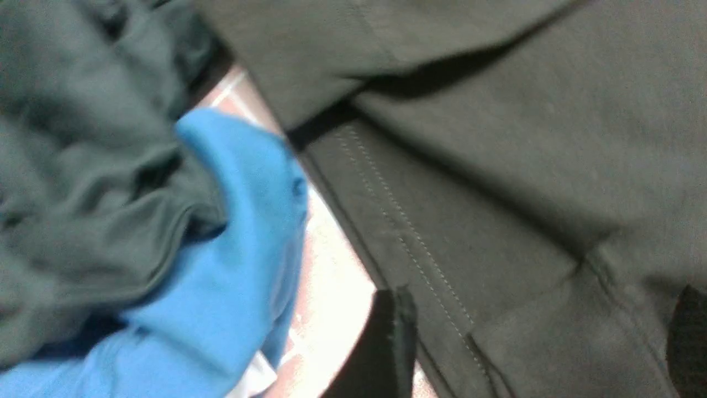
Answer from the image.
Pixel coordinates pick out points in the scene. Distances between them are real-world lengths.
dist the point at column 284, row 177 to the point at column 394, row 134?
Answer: Approx. 4.8 cm.
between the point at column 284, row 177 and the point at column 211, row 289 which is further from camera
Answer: The point at column 284, row 177.
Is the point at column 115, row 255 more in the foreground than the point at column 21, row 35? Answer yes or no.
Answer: Yes.
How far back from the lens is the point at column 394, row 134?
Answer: Approx. 20.5 cm.
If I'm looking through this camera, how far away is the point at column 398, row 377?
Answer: Approx. 7.8 cm.
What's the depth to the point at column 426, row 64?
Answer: Approx. 19.7 cm.
